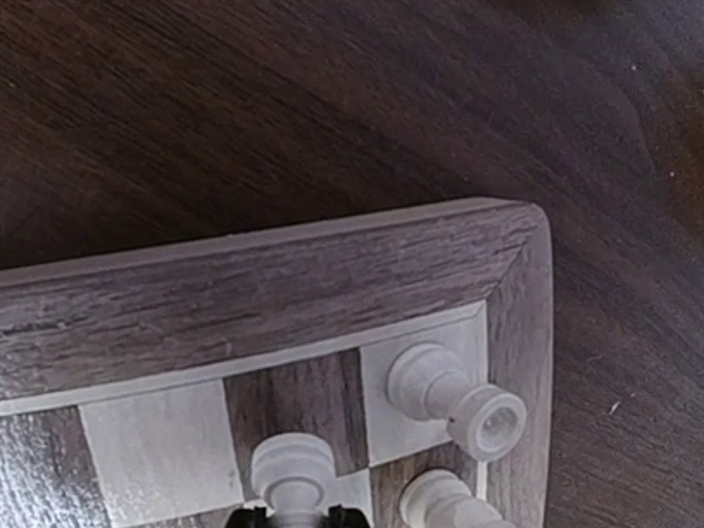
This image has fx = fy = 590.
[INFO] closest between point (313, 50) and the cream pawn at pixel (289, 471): the cream pawn at pixel (289, 471)
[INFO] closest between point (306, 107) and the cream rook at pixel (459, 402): the cream rook at pixel (459, 402)
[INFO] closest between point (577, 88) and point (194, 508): point (194, 508)
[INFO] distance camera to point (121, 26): 11.7 centimeters
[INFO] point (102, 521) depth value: 10.7 centimeters
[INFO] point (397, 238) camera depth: 12.3 centimeters
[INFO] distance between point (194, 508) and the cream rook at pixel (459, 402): 6.0 centimeters
